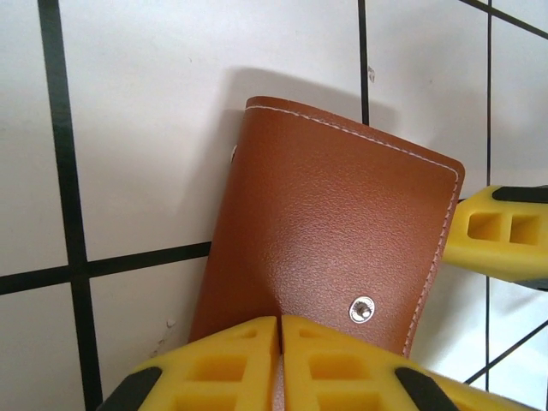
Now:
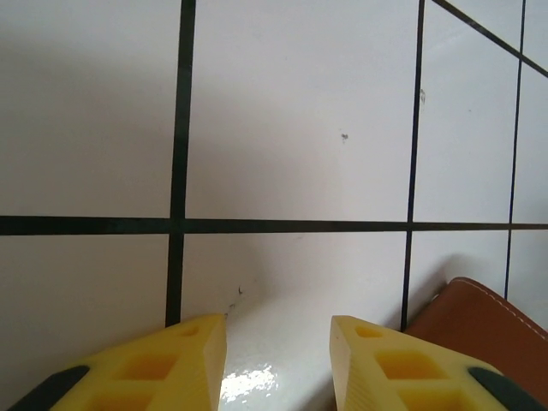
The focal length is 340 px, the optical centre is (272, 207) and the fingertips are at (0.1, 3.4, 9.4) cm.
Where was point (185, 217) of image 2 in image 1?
[87, 259]
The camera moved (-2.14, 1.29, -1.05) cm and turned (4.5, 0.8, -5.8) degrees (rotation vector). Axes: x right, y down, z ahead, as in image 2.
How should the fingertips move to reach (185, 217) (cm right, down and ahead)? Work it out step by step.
Match in image 1: (87, 259)
Lens distortion: small
With the camera's turn undone = (87, 259) rotated by (-4.5, -0.8, 5.8) degrees = (73, 267)
Shift in x = 73 - 185 = -112 px
Pixels from centre = 73 - 272 = -199 px
Depth = (focal length × move right - pixels from centre × move ahead) / shift = (340 × (-2.14) - (-199) × (-1.05)) / (-112) = (-727.6 - 208.95) / (-112) = -936.55 / (-112) = 8.4 cm
Right of the camera = (x - centre x) × depth / focal length = (185 - 272) × 8.4 / 340 = -2.1 cm
Down from the camera = (y - centre y) × depth / focal length = (217 - 207) × 8.4 / 340 = 0.2 cm
Offset = (right, down, depth) - fingertips = (-2.1, 0.2, 8.4) - (0.1, 3.4, 9.4) = (-2.2, -3.2, -1.0) cm
Between the fingers? no
